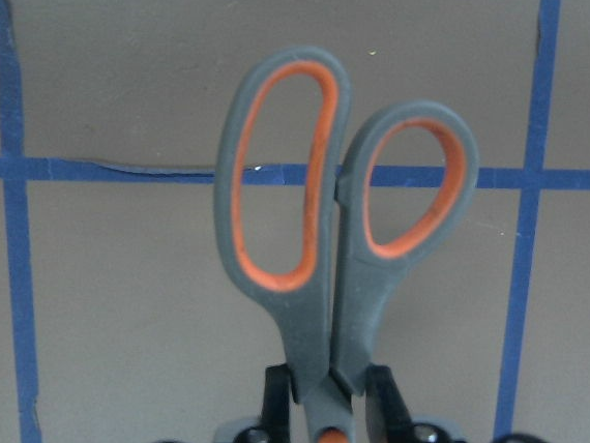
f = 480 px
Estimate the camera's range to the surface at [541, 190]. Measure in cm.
Roughly 23.5cm from the viewpoint.
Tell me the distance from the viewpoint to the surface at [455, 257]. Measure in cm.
Roughly 23.7cm from the viewpoint.
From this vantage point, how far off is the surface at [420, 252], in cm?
19.3cm, roughly.
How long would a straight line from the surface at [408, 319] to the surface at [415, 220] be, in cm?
I'd say 5.0cm.
